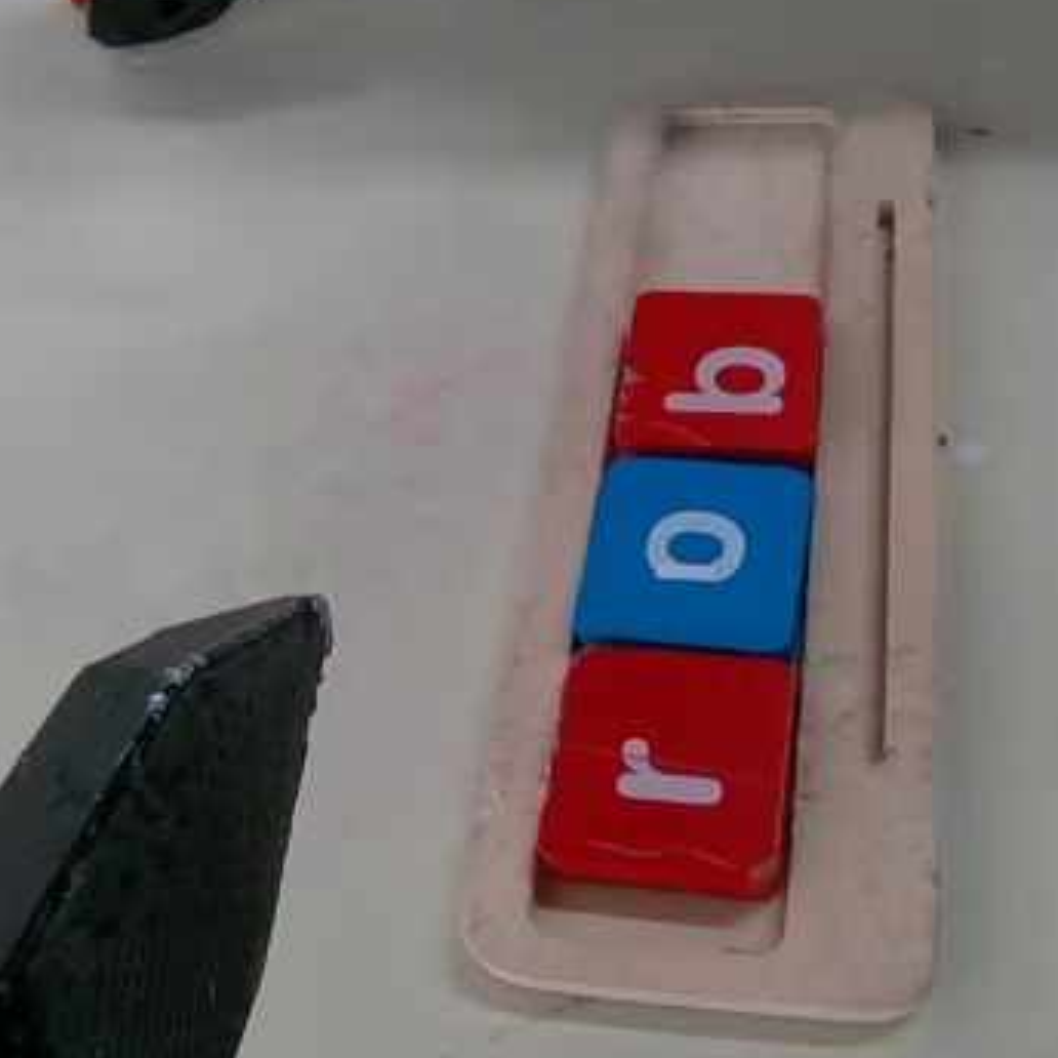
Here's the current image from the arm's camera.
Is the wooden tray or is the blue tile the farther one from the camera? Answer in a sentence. The wooden tray is the farther one.
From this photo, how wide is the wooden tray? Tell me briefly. Around 2.3 inches, I'd say.
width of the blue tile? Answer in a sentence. I'd put it at 1.2 inches.
